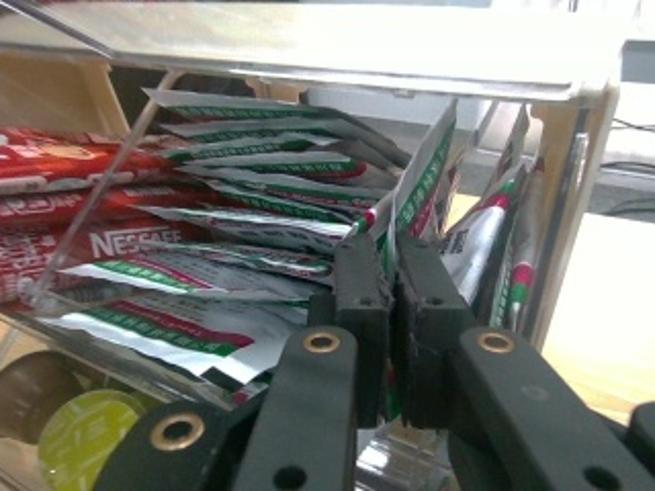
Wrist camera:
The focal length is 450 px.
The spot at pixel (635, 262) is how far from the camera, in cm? 38.7
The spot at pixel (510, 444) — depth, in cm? 5.1
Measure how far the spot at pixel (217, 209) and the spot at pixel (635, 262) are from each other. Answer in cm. 39.1
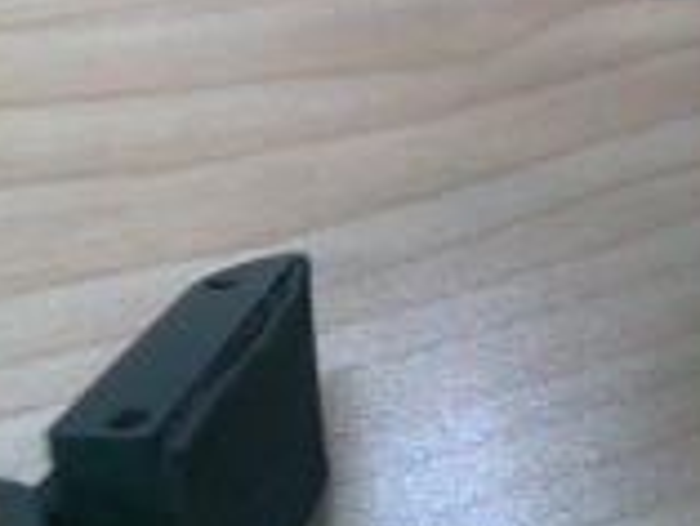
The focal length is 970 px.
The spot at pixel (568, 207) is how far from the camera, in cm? 12.3
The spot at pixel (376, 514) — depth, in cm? 10.7
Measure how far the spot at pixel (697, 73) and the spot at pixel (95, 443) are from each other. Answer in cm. 9.8
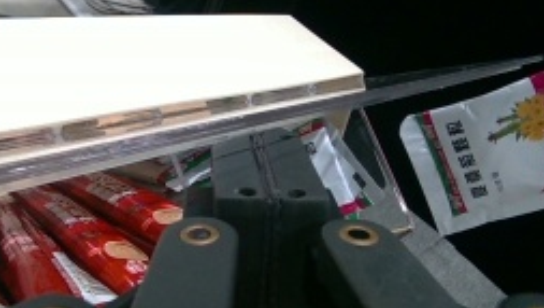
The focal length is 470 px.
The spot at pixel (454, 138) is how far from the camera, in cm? 23.9
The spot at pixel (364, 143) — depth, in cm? 26.5
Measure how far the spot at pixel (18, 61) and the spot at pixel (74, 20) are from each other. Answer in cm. 4.3
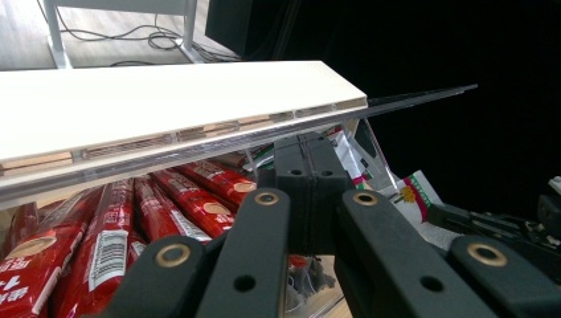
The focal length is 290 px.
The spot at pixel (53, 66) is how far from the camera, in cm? 147.8
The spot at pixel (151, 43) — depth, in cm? 197.6
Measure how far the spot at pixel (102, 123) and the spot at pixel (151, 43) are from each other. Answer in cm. 215.3
